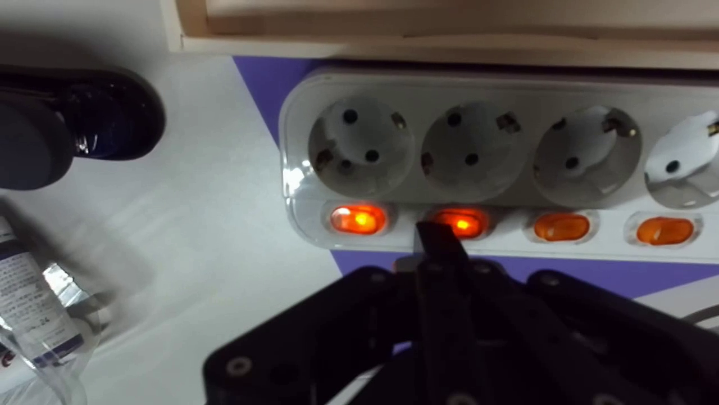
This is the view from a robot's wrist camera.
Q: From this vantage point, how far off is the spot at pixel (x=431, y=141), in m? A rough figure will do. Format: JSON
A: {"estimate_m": 0.17}
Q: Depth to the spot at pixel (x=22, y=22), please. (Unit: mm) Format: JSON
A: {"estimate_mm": 175}
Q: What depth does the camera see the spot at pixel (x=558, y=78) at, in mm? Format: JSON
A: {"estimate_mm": 148}
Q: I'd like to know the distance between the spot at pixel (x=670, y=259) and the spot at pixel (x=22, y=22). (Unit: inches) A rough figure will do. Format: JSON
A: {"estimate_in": 12}
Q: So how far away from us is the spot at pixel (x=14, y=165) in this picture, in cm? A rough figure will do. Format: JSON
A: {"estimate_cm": 14}
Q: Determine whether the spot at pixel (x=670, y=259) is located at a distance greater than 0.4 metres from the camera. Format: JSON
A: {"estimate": false}
